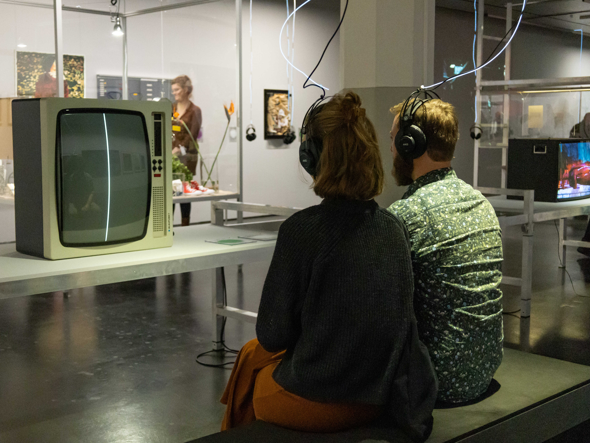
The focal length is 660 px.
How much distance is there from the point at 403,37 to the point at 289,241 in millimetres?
2030

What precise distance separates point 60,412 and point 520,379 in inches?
74.0

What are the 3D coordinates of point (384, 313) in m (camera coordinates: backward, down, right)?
(-1.61, 0.22, 0.22)

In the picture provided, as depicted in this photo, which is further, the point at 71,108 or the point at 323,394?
the point at 71,108

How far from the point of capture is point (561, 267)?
6147 mm

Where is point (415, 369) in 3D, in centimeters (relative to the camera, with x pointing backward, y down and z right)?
(-163, 36, 30)

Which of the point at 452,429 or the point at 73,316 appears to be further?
the point at 73,316

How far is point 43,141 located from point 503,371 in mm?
1749

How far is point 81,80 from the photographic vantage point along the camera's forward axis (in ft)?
21.8

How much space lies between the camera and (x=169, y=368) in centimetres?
339

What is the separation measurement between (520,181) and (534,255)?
7.10 ft

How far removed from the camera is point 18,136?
7.98 feet

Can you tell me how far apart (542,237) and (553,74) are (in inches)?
124

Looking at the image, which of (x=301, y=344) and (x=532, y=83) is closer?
(x=301, y=344)

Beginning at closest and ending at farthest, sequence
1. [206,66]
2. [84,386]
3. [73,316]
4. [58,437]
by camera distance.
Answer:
1. [58,437]
2. [84,386]
3. [73,316]
4. [206,66]

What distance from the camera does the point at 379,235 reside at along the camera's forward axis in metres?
1.62

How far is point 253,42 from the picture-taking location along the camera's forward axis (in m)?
8.87

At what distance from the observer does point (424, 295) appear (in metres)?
1.83

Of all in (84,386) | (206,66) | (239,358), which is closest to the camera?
(239,358)

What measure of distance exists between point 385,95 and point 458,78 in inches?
300

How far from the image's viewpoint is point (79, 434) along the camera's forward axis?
2609 mm

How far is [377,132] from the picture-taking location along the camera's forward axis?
318 centimetres

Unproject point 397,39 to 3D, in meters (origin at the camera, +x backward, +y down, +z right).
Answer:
(-3.31, -0.91, 0.51)
